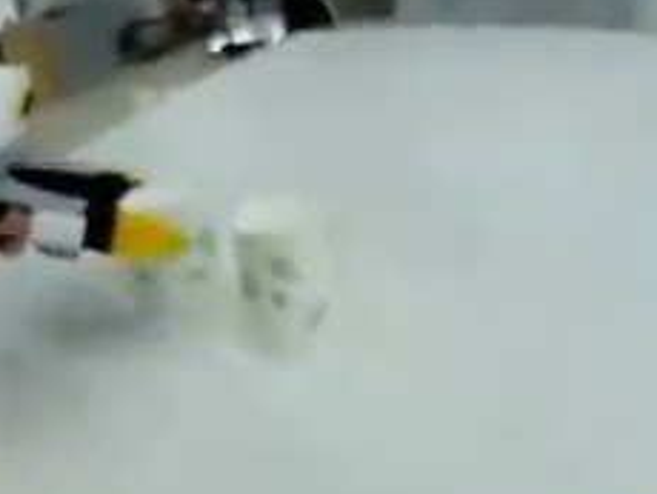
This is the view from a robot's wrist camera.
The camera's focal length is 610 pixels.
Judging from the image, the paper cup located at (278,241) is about nine centimetres long.
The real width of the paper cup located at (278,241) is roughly five centimetres.
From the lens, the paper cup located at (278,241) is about thirty-two centimetres away.
